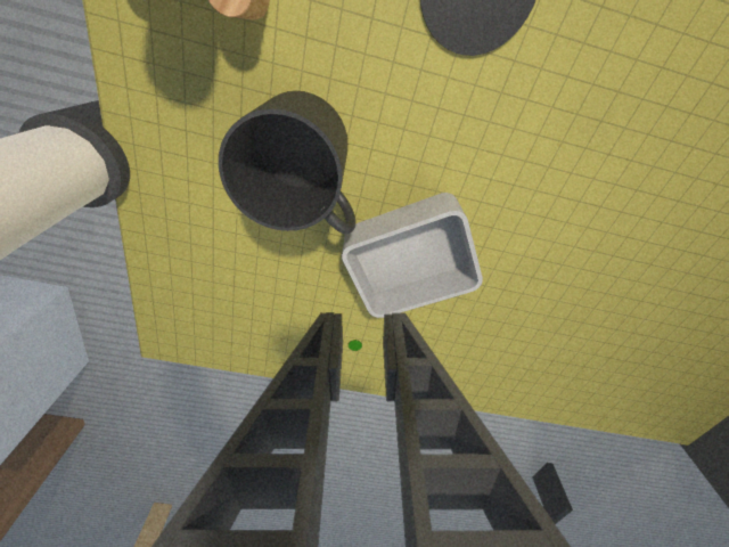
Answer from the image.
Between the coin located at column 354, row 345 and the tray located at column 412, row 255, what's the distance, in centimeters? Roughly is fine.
16 cm.
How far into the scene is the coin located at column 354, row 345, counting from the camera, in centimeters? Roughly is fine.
49 cm.
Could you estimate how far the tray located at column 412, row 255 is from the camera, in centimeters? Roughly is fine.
41 cm.
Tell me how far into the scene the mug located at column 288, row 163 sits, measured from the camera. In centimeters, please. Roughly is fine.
35 cm.
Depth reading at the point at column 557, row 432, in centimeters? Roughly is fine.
200 cm.
